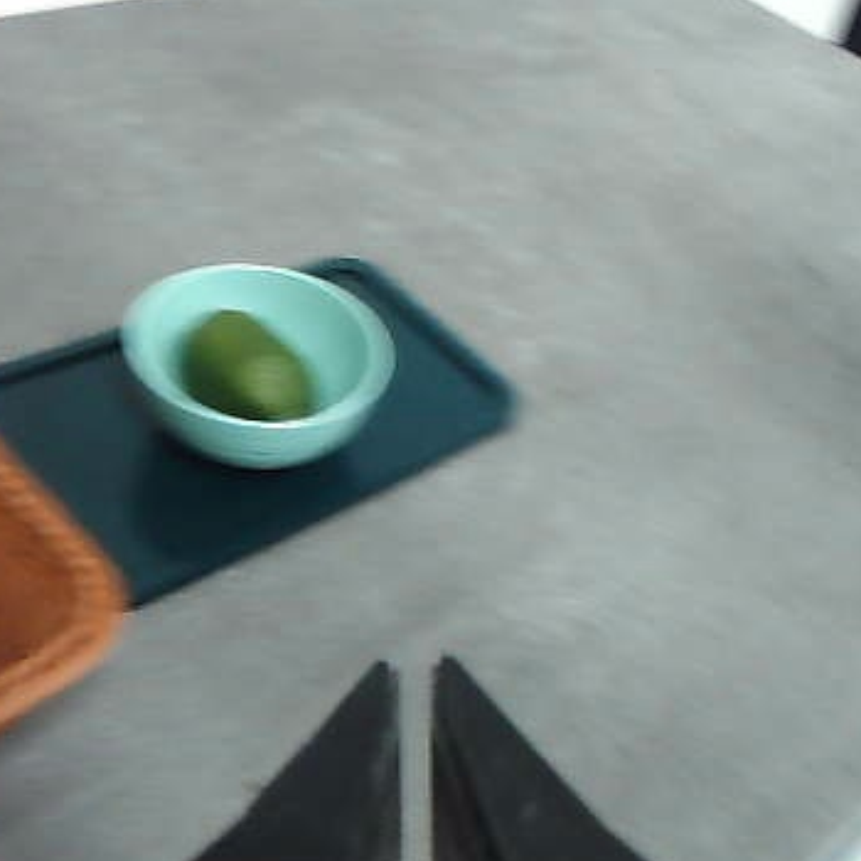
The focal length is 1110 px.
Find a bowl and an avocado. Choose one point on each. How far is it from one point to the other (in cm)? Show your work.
Bowl: pixel (340, 338), depth ≈ 57.9 cm
Avocado: pixel (242, 372), depth ≈ 53.7 cm
Gap in the image plane ≈ 4.9 cm
Depth gap = 57.9 − 53.7 = 4.2 cm
Straight-line distance = √(gap in the image plane² + depth gap²) = √(4.9² + 4.2²) = 6.5 cm
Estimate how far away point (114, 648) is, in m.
0.471
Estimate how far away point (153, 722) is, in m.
0.449
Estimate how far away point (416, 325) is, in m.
0.662
